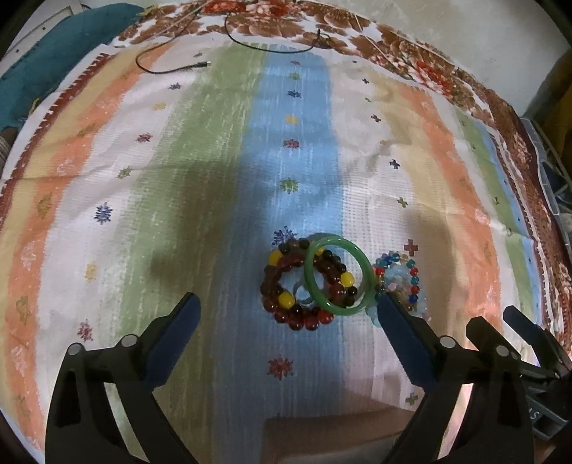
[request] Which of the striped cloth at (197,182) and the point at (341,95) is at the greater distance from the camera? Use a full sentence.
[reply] As for the striped cloth at (197,182) and the point at (341,95), the farther away is the point at (341,95).
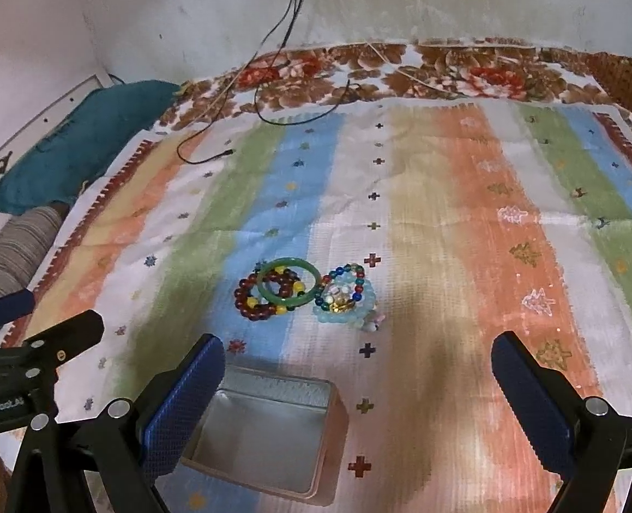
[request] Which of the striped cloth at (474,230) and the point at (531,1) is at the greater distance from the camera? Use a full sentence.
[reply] As for the striped cloth at (474,230) and the point at (531,1), the farther away is the point at (531,1).
